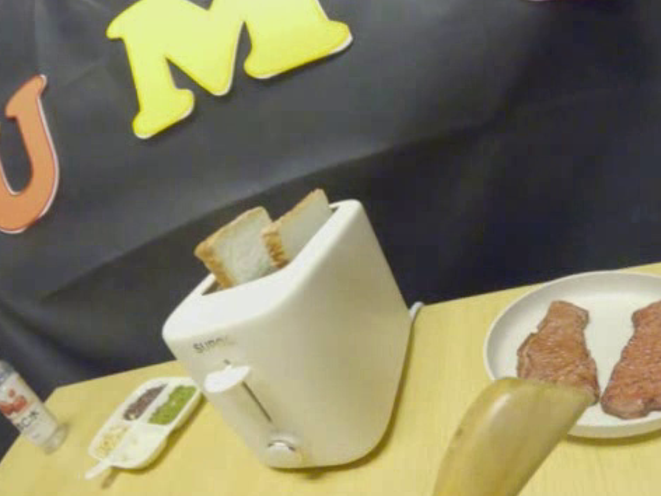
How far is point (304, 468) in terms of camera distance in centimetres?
33.1

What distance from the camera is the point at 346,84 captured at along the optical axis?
0.58 meters

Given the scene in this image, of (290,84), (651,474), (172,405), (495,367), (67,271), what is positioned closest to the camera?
(651,474)

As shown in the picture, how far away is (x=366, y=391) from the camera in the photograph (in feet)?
1.05

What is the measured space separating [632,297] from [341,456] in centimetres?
31.2

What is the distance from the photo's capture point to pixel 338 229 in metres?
0.38

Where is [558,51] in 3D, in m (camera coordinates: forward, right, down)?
(0.490, 0.264, -0.314)

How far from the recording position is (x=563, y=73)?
1.634ft

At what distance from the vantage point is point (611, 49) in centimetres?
46.6

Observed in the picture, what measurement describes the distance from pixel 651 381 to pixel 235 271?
0.34 metres

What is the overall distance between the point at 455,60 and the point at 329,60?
0.17 meters

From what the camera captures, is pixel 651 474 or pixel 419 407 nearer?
pixel 651 474

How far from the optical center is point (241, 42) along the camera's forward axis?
1.976 ft

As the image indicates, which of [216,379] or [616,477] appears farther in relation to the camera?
[216,379]

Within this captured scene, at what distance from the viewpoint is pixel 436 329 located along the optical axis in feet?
1.50

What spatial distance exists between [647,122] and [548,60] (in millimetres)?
163

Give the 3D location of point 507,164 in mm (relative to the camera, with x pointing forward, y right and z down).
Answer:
(560, 224, -134)

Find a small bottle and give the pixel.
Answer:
[18,398]
